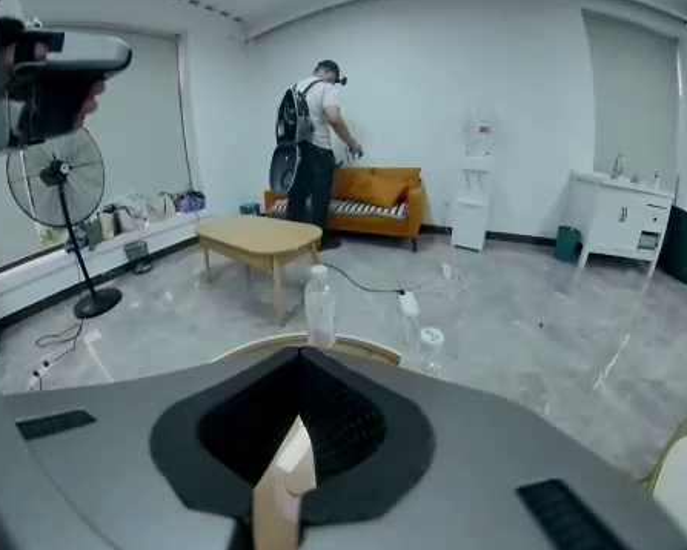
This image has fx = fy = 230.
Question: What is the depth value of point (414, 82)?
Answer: 2.0 m

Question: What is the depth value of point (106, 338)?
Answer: 1.1 m

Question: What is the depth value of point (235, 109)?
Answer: 2.5 m

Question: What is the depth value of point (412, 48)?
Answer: 1.8 m

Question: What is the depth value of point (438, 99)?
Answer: 2.0 m

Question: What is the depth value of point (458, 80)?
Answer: 1.9 m

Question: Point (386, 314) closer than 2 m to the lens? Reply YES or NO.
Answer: YES

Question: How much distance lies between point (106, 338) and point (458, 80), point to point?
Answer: 3.7 m

